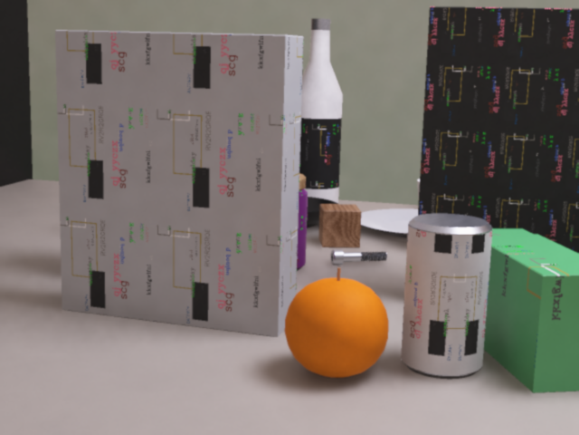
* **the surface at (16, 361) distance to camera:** 68.4 cm
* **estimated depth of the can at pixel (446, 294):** 65.4 cm
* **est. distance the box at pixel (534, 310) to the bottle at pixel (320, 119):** 71.5 cm
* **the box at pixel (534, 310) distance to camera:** 64.3 cm
